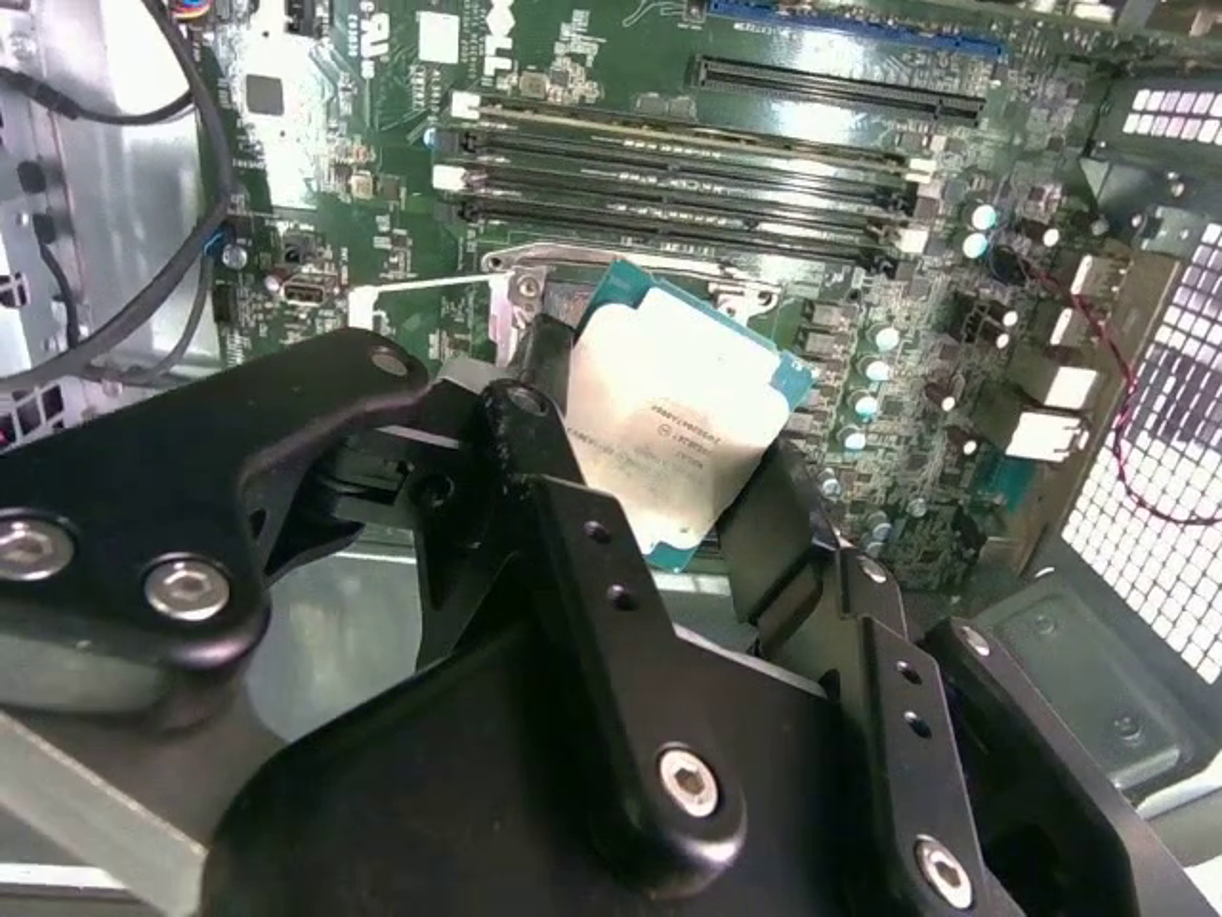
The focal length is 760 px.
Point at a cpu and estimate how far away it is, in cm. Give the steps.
Position in the image: (671, 428)
Opposite edges: (571, 353), (749, 479)
Apparent span = √((749 - 571)² + (479 - 353)²) = 218 px
True span ≈ 4.3 cm
Depth = focal length × true span / apparent span = 760 × 4.3 / 218 = 15.0 cm
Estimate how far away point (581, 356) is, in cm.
13.8
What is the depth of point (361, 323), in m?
0.221
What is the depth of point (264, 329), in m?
0.269
